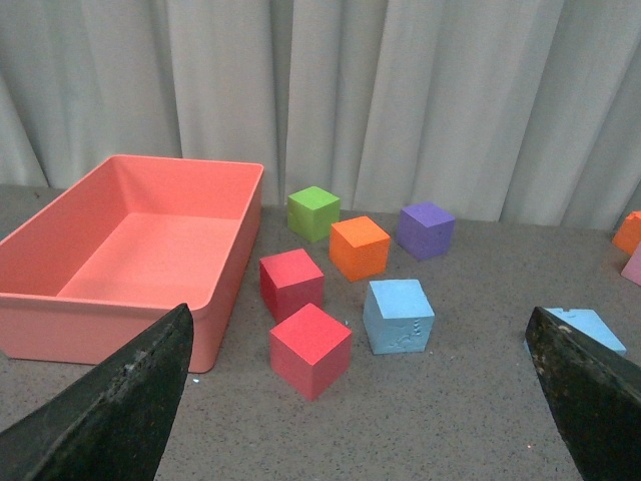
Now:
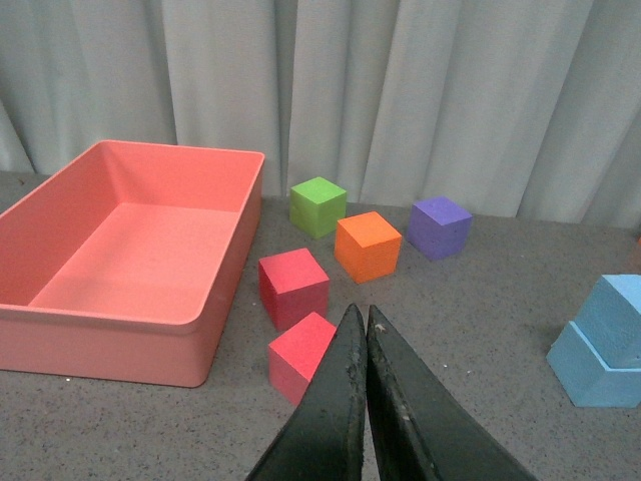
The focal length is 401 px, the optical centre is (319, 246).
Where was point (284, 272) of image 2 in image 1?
[283, 269]
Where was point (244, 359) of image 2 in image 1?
[248, 348]
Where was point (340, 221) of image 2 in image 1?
[333, 225]
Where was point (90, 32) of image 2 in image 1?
[104, 58]
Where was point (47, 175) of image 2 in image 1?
[62, 189]
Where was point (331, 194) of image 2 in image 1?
[325, 201]
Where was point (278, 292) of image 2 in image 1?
[278, 286]
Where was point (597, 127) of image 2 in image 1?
[568, 136]
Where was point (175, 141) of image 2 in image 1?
[181, 155]
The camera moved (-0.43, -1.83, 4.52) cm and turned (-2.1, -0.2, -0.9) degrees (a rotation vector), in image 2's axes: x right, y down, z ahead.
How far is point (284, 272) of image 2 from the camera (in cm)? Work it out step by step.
Match in image 1: (283, 269)
Lens distortion: small
With the camera's turn undone = (283, 269) rotated by (2.1, 0.2, 0.9) degrees = (284, 254)
Disparity in y = 254 - 272 = -18 px
Pixels from centre = 254 - 246 = 8 px
Depth = (focal length * move down - pixels from centre * move ahead) / disparity = (401 * (-1.83) - 8 * 4.52) / (-18) = (-733.83 - 36.16) / (-18) = -769.99 / (-18) = 42.8 cm
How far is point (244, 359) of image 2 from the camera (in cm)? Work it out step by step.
Match in image 1: (248, 348)
Lens distortion: small
With the camera's turn undone = (248, 348) rotated by (2.1, 0.2, 0.9) degrees = (249, 331)
Disparity in y = 331 - 359 = -28 px
Pixels from centre = 331 - 246 = 85 px
Depth = (focal length * move down - pixels from centre * move ahead) / disparity = (401 * (-1.83) - 85 * 4.52) / (-28) = (-733.83 - 384.2) / (-28) = -1118.03 / (-28) = 39.9 cm
